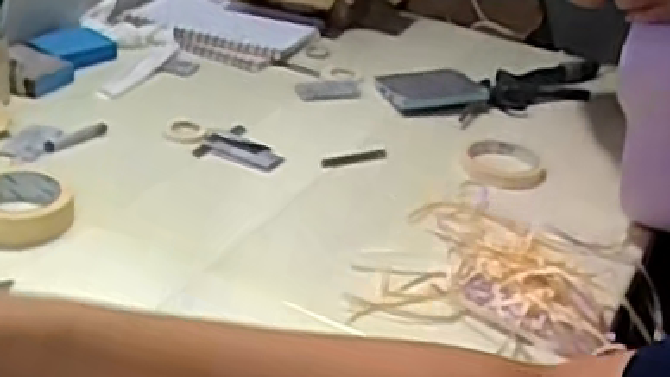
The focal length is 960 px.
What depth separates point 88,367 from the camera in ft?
0.87

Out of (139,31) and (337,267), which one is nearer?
(337,267)

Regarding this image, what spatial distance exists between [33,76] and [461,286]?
23.89 inches

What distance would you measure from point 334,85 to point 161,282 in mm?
429

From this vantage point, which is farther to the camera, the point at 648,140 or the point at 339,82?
the point at 339,82

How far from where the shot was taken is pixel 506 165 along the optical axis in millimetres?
1066

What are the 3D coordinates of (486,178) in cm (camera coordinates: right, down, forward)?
(16.0, -1.0, 103.9)

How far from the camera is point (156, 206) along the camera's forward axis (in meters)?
0.93

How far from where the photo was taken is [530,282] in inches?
33.96

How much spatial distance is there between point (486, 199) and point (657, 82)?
22.0cm

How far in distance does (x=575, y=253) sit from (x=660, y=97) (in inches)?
6.51

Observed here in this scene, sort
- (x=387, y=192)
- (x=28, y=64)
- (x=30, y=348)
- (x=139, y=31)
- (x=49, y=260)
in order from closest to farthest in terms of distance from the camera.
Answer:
(x=30, y=348), (x=49, y=260), (x=387, y=192), (x=28, y=64), (x=139, y=31)

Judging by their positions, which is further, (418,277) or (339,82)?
(339,82)

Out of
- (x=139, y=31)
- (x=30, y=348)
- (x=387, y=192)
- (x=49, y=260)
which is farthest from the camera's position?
(x=139, y=31)

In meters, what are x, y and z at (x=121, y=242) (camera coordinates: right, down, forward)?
(-0.197, 0.050, 0.882)

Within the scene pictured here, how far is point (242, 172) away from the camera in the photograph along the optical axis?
1010 millimetres

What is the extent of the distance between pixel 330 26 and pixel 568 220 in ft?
1.70

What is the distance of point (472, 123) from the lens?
1.15m

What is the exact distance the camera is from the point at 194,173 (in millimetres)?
997

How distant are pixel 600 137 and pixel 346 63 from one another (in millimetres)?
327

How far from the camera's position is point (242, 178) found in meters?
1.00

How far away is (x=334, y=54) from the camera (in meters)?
1.26

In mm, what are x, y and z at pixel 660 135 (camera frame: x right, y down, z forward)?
(292, -47, 884)
